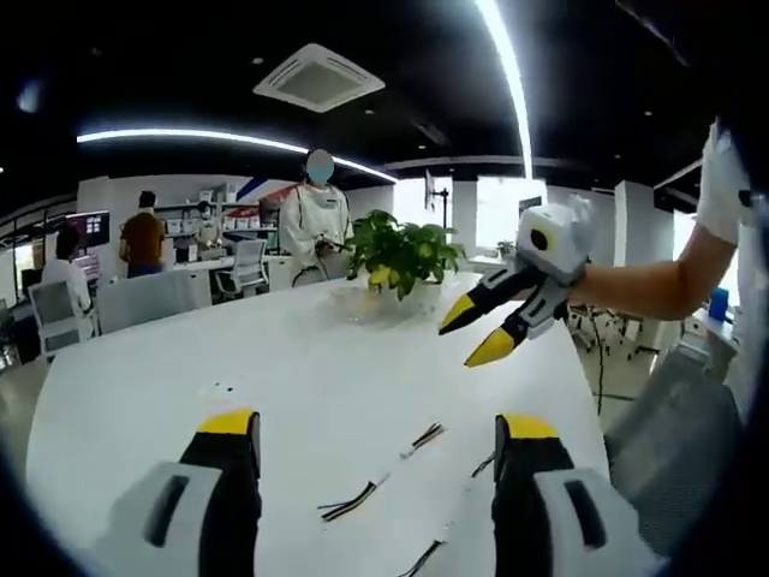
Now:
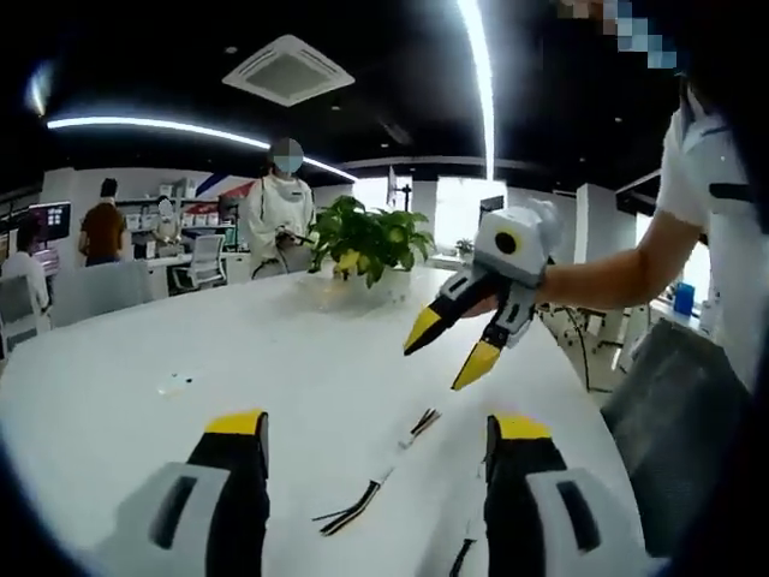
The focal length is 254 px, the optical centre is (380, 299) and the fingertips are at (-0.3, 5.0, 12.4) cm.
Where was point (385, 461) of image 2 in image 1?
[384, 466]
